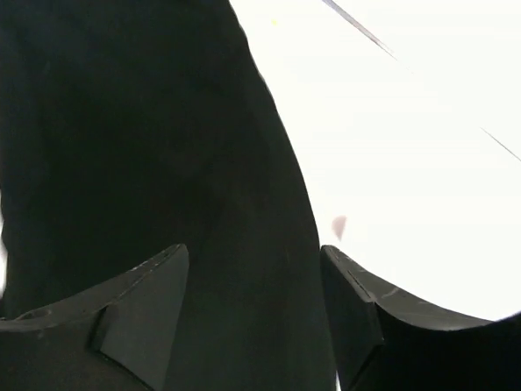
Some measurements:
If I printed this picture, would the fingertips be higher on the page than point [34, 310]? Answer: yes
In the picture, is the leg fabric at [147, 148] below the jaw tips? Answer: no
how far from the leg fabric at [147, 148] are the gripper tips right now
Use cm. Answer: 12.1 centimeters
